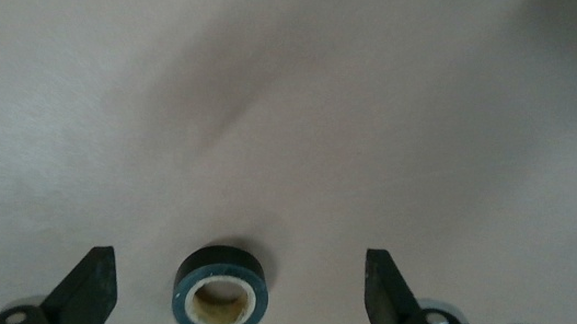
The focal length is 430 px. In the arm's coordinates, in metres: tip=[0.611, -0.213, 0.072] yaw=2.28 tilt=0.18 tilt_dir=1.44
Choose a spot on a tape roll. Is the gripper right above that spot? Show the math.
Tape roll: pixel (221, 290)
Going straight down, the gripper lands at: (232, 200)
Error right in the picture ~ -0.009 m
Error up in the picture ~ -0.057 m
Picture right, in the arm's axes = (cos(yaw), sin(yaw)) = (cos(2.28), sin(2.28)) = (-0.651, 0.759)
Picture up, in the arm's axes = (-sin(yaw), cos(yaw)) = (-0.759, -0.651)
Move = error right * picture right + error up * picture up = -0.009 * (-0.651, 0.759) + (-0.057) * (-0.759, -0.651) = (0.049, 0.030) m
Target = tip + move = (0.611, -0.213) + (0.049, 0.030) = (0.660, -0.183) m
Distance to move = sqrt(0.049**2 + 0.030**2) = 0.057 m
Lined up (within 0.02 m)? 0.057 >= 0.02, so no
